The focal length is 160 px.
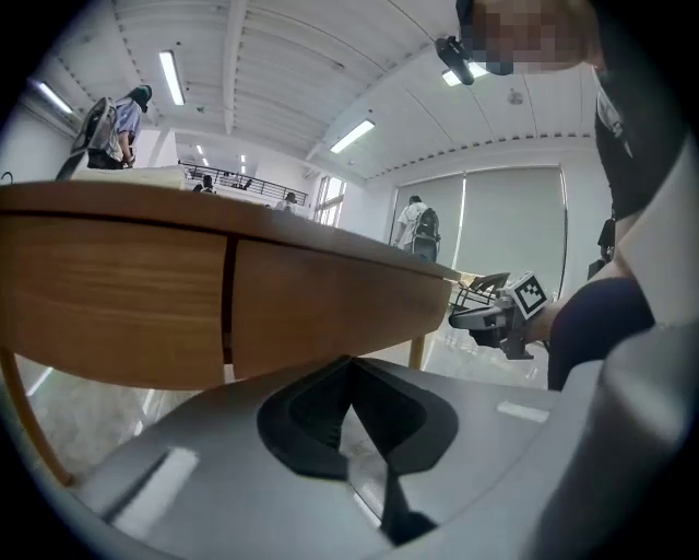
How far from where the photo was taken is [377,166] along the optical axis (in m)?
3.78

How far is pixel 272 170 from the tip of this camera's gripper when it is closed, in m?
10.32

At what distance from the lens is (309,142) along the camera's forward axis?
10.298ft

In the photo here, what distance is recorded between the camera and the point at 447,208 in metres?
2.88

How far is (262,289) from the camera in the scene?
105 mm

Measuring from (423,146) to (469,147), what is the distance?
2.896 feet

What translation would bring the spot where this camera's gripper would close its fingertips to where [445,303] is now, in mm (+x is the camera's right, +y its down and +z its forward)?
(207, 5, 225)

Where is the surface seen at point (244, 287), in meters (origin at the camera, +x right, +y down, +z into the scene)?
(-0.068, 0.007, 0.097)

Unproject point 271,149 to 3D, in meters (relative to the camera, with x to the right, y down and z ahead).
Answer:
(-1.812, -3.009, 3.098)

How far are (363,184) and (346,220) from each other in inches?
50.65

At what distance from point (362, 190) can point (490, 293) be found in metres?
4.55

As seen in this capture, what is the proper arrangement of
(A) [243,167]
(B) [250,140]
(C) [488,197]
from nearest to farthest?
(C) [488,197] < (B) [250,140] < (A) [243,167]

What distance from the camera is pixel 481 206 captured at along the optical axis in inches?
92.48

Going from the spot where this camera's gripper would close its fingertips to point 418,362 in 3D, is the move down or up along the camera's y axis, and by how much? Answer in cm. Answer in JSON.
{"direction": "down", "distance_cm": 17.7}

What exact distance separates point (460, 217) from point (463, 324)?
327.9 cm

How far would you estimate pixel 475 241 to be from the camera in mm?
2438

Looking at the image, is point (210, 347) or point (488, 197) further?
point (488, 197)

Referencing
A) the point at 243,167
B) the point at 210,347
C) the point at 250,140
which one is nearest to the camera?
the point at 210,347

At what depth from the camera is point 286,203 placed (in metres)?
2.89

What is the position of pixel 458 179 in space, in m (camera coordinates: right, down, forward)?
(2.193, -1.948, 2.665)

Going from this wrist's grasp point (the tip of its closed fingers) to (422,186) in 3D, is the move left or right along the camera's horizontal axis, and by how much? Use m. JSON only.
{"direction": "right", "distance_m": 1.694}

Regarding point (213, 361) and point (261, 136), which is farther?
point (261, 136)

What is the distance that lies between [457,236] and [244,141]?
4.98 meters

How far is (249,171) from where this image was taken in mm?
7249

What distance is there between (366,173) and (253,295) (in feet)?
16.74

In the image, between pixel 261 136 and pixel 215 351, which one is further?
pixel 261 136

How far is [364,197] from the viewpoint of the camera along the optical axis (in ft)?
15.56
